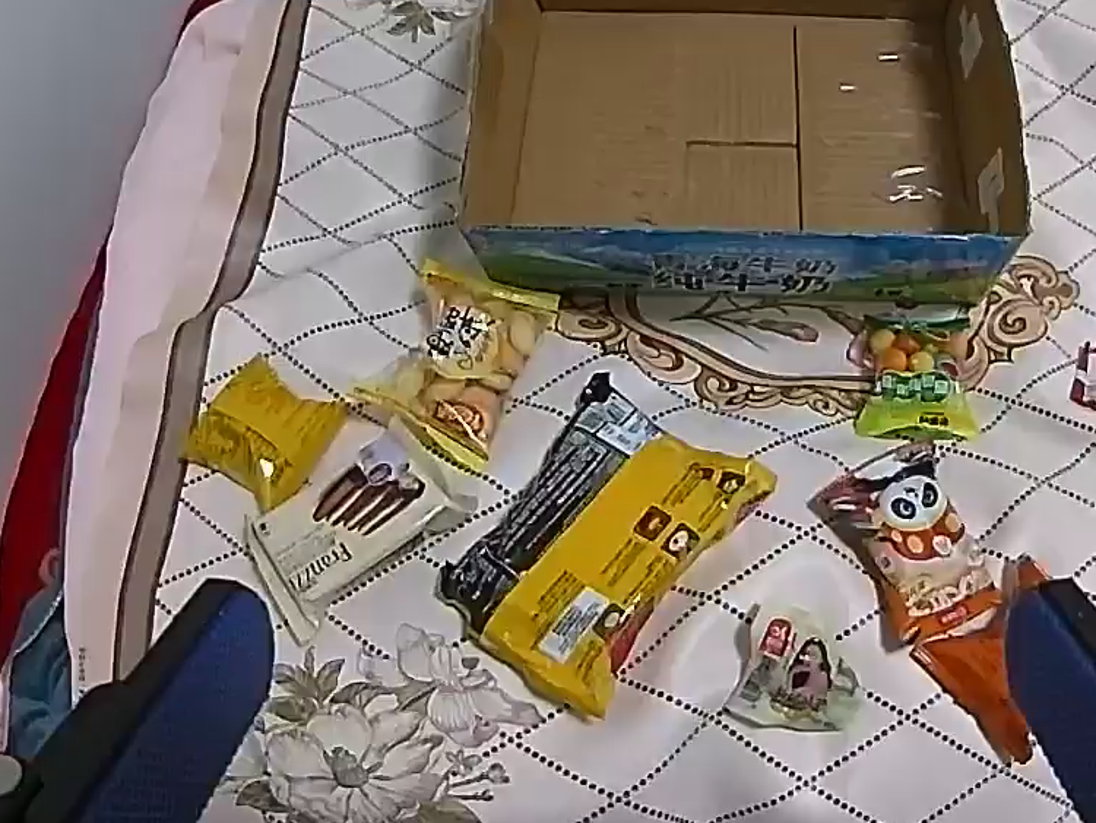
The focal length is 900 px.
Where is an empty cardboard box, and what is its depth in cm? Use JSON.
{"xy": [981, 149], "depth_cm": 56.1}
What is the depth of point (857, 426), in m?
0.522
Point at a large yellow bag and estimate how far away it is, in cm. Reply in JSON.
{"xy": [623, 573], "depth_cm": 42.0}
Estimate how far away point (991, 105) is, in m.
0.541
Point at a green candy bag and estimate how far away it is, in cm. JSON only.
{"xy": [915, 376], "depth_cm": 52.6}
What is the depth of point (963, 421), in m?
0.514
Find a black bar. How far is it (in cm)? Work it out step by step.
Position in the image: (550, 500)
Opposite edges: (447, 603), (629, 401)
Size in the image = √((629 - 447)² + (603 - 401)²) = 272 px
Physical size ≈ 14.7 cm
Depth = focal length · physical size / size in the image = 900 · 14.7 / 272 = 48.6 cm
